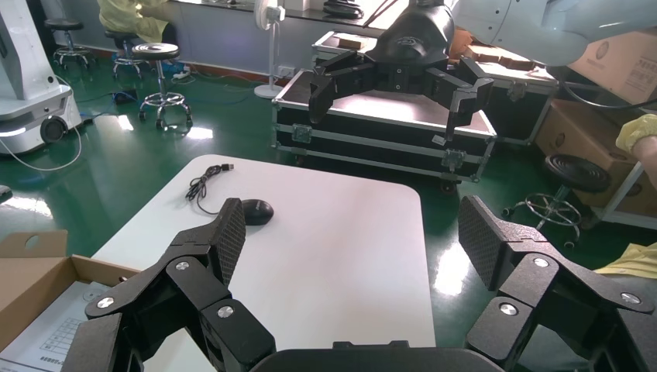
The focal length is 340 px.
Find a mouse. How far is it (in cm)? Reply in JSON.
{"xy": [256, 211], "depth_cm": 61.1}
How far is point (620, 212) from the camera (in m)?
1.851
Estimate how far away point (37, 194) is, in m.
1.662
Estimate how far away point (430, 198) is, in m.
1.985
